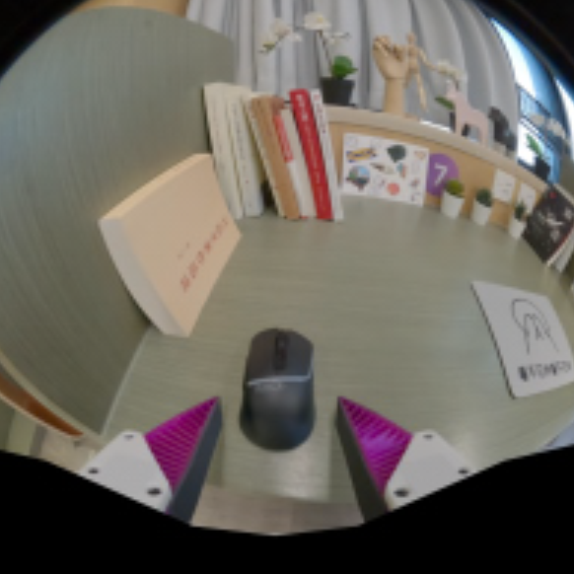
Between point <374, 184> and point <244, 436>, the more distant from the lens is point <374, 184>.
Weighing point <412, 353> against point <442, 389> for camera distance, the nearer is point <442, 389>.
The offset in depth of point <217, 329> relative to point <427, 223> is -20 centimeters.
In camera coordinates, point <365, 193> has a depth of 56 centimeters.
